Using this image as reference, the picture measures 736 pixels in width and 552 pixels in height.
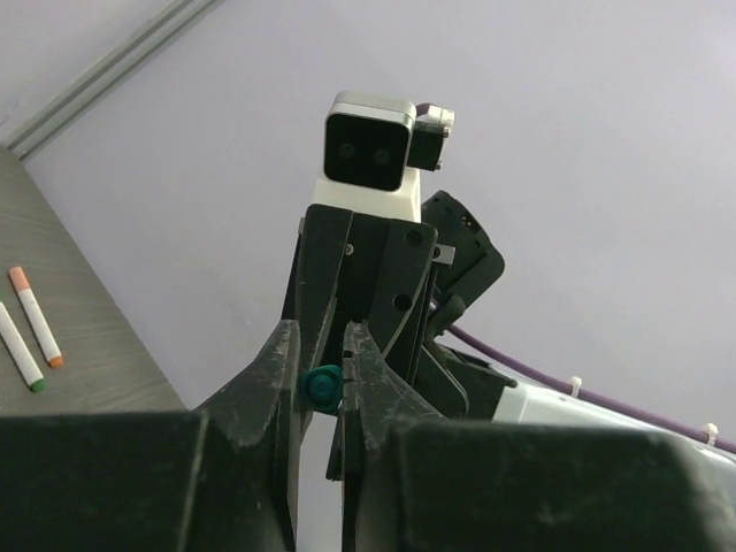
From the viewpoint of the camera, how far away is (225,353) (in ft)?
2.239

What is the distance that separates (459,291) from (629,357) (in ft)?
1.476

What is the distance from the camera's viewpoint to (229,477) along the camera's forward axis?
0.045 m

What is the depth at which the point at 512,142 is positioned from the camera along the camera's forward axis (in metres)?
0.696

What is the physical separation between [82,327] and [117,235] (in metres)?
0.228

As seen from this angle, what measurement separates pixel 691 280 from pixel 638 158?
171mm

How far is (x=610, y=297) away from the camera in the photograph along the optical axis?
2.189 ft

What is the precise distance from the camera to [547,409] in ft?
1.058

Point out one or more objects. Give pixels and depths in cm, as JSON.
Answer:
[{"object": "teal pen cap", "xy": [322, 388], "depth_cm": 13.3}]

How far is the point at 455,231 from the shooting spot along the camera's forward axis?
328 mm

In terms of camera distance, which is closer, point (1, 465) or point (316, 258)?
point (1, 465)

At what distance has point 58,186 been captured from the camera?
28.13 inches

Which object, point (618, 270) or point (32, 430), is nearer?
point (32, 430)

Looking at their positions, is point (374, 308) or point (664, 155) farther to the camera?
point (664, 155)

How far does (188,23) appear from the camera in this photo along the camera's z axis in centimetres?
71.6

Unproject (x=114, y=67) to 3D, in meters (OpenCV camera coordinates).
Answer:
(-0.364, -0.300, 0.682)

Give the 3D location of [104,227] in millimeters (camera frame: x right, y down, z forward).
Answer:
(-395, -73, 712)
